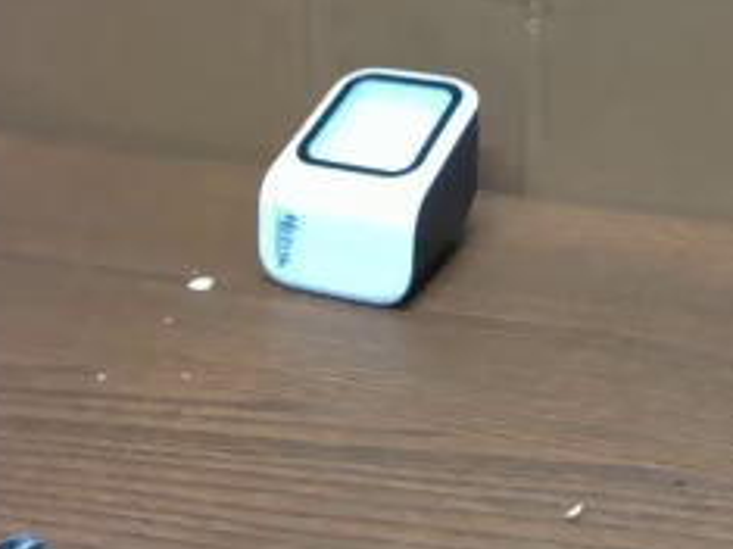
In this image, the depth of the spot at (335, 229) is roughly 527 millimeters.
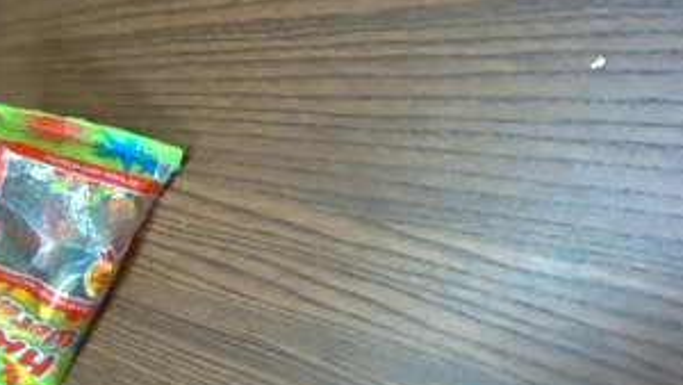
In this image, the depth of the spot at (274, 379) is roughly 369 millimeters.
